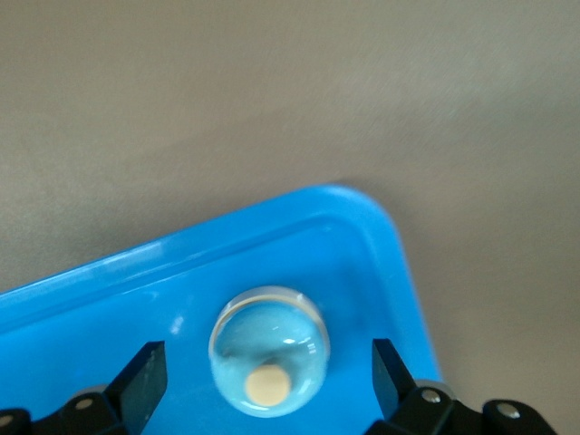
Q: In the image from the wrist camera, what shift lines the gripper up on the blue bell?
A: Right: 0.0 inches / up: 0.1 inches.
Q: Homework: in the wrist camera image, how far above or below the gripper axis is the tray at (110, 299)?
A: Up: 0.4 inches.
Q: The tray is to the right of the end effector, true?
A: No.
